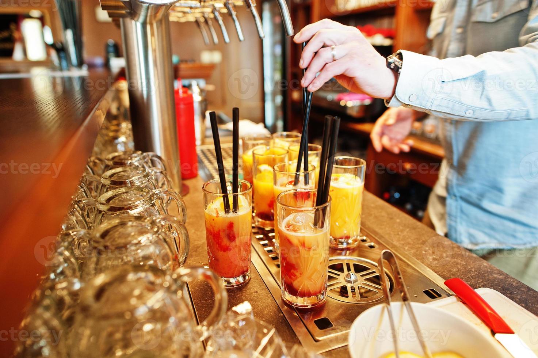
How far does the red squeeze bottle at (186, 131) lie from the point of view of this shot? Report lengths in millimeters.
1005 mm
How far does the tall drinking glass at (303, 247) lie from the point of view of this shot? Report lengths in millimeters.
554 mm
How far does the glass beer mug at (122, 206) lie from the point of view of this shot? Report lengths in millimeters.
531 mm
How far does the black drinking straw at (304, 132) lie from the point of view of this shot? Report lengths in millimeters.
652 mm
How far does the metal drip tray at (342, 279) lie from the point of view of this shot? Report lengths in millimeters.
625 mm
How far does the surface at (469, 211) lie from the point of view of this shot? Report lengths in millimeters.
932 mm
